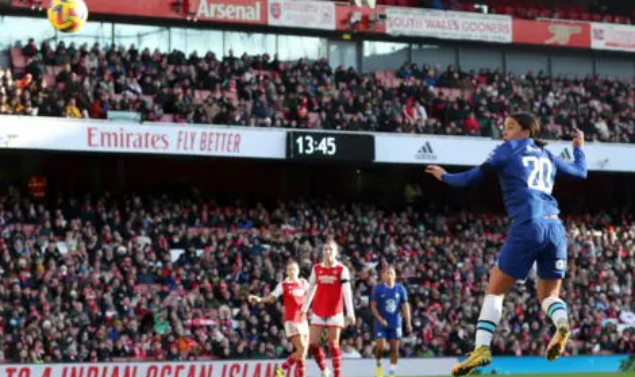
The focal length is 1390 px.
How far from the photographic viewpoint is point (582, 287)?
42313mm

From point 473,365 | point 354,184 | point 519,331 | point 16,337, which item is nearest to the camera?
point 473,365

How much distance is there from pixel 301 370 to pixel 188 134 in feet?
49.2

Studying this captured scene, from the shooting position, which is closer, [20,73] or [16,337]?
[16,337]

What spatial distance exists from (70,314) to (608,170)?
813 inches

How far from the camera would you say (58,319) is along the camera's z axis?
1313 inches

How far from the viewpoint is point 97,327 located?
33.8m

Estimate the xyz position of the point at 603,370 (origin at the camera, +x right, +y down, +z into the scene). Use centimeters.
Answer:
(795, 508, 3845)

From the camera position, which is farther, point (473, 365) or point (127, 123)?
point (127, 123)

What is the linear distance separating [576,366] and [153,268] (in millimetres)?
11934

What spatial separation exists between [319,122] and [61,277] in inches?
429

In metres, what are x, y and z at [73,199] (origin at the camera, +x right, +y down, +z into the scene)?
(-7.02, 0.31, 39.94)

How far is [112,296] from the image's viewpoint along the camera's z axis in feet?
115

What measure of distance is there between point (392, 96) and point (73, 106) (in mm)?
11368

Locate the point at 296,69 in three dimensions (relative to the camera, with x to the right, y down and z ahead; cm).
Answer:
(-68, -386, 4504)

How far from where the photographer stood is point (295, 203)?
144 feet

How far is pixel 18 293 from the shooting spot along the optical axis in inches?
1319

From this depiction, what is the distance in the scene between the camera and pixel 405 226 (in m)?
43.9

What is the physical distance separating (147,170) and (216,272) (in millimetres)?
6794

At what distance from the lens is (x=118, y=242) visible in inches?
1467

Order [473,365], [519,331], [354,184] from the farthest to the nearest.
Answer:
[354,184] > [519,331] > [473,365]

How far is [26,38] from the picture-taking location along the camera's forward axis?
41.7 meters

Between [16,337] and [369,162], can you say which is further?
[369,162]
